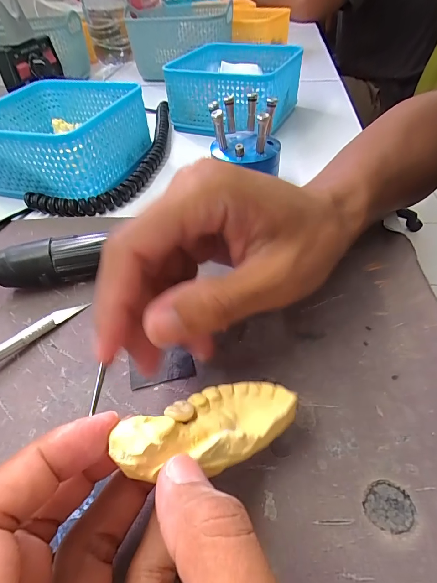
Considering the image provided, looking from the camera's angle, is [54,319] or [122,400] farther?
[54,319]

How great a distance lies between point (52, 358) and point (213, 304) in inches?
4.50

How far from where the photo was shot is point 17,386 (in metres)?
0.171

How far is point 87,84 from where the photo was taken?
34.2 cm

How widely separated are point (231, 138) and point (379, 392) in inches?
8.78

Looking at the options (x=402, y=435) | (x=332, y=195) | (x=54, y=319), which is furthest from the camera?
(x=54, y=319)

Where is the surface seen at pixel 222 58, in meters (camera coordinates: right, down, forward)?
(0.005, -0.297, 0.416)

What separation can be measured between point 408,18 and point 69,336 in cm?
122.8

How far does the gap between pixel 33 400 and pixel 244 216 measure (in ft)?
0.456

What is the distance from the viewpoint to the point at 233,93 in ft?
1.107

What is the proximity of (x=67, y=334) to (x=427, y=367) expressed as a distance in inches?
7.80

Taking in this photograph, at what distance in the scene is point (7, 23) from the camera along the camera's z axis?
15.61 inches

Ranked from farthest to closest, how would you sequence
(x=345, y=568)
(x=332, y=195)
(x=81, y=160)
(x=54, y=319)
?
(x=81, y=160) → (x=54, y=319) → (x=332, y=195) → (x=345, y=568)

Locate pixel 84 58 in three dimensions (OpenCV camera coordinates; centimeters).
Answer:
(-24.1, -41.9, 58.7)

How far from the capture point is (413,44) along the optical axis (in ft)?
3.189

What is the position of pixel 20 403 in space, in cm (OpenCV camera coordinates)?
(-10.0, 5.6, 16.4)

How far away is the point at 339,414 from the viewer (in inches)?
5.98

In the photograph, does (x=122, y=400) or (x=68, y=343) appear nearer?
(x=122, y=400)

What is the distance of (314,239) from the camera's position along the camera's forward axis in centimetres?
14.4

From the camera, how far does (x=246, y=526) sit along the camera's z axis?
3.08 inches

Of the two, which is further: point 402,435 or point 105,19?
point 105,19

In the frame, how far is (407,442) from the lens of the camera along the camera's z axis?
142 mm
